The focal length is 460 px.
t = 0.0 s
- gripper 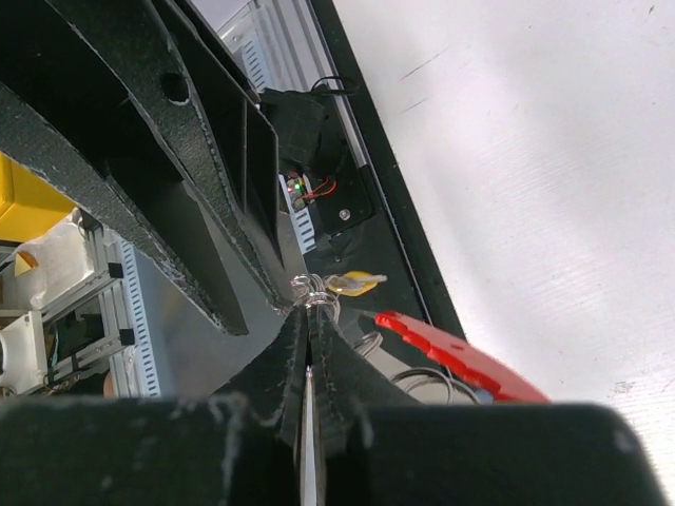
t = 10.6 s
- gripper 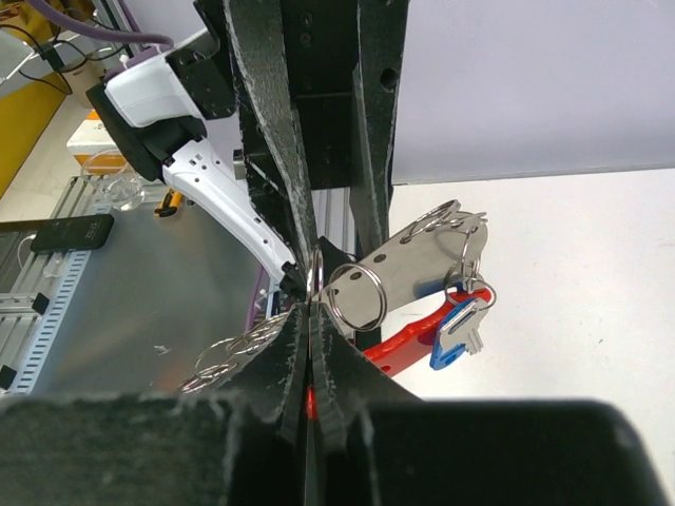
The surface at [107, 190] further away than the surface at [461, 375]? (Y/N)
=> Y
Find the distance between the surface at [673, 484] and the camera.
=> Roughly 480 mm
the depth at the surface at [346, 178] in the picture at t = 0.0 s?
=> Roughly 574 mm
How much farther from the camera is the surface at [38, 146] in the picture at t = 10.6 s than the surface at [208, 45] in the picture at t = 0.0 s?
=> 2109 mm
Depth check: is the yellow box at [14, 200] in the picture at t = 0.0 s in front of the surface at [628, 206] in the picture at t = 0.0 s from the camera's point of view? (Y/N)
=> N
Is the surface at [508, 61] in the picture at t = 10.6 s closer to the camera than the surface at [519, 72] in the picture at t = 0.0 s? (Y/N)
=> N
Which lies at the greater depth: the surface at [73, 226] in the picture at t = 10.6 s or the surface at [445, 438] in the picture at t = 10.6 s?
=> The surface at [73, 226] in the picture at t = 10.6 s
